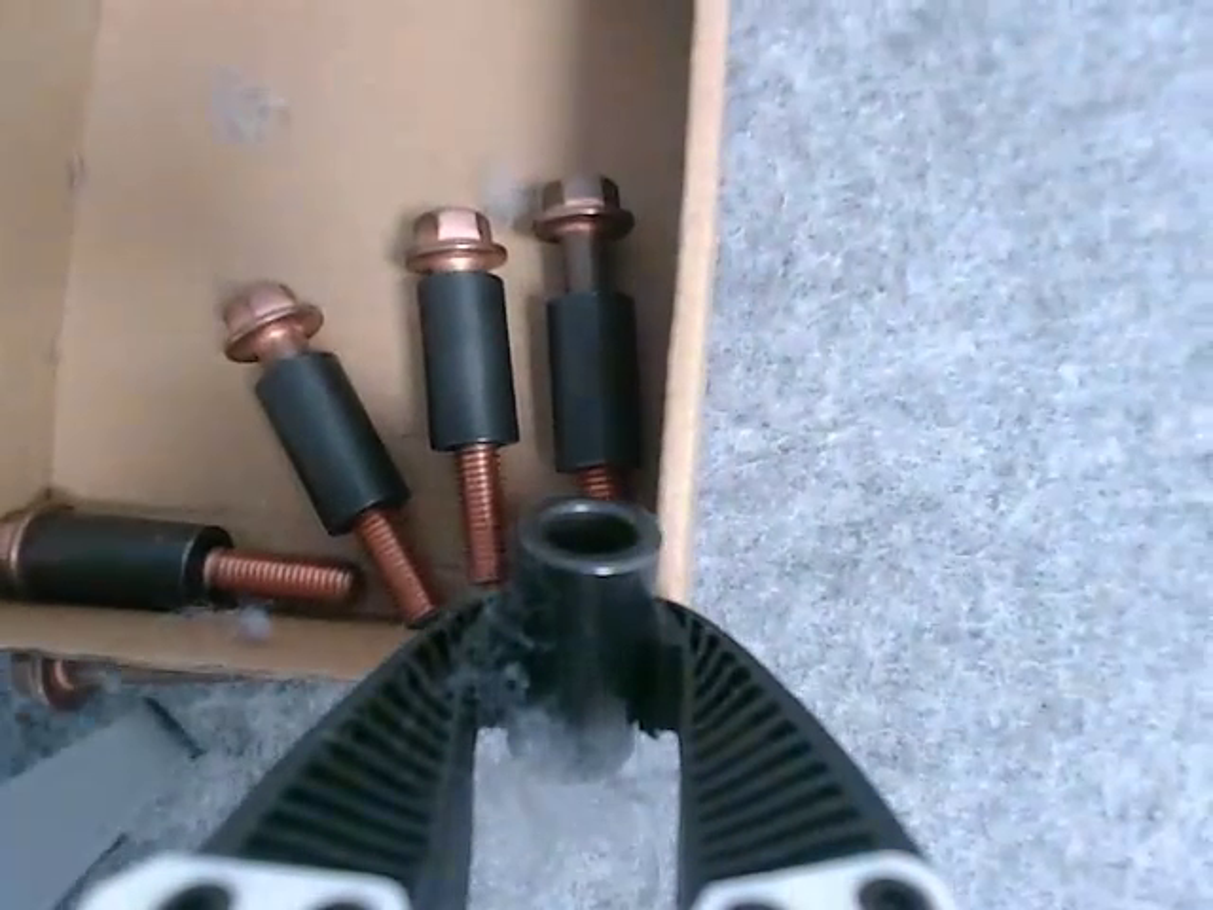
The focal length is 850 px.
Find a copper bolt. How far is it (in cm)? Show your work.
Location: (582, 217)
Edges: (561, 181), (612, 276)
Span in pixels = √((612 − 561)² + (276 − 181)²) = 108 px
Real span ≈ 2.1 cm
Distance = focal length × real span / span in pixels = 850 × 2.1 / 108 = 16.5 cm
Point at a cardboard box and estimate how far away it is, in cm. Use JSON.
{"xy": [196, 146], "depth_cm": 19.3}
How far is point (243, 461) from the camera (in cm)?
18.7
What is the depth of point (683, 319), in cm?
12.8
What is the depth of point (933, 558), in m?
0.173
